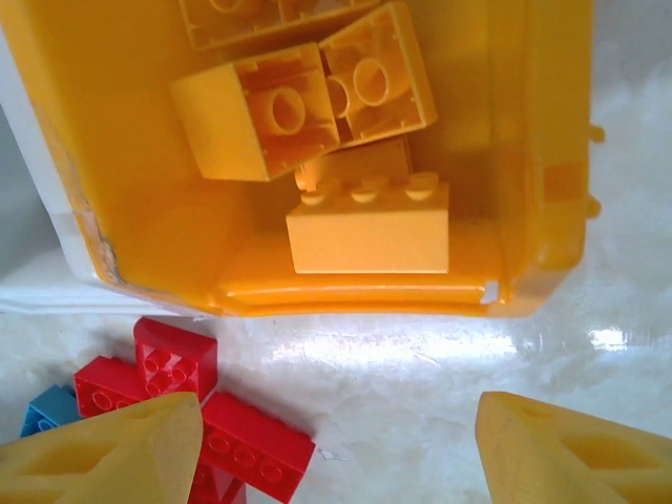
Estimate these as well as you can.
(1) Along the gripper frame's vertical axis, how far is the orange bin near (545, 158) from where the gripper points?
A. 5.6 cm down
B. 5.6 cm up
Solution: B. 5.6 cm up
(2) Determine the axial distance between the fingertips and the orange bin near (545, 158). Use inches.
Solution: 0.3 in.
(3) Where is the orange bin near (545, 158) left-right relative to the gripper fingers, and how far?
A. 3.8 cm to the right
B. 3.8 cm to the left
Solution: A. 3.8 cm to the right
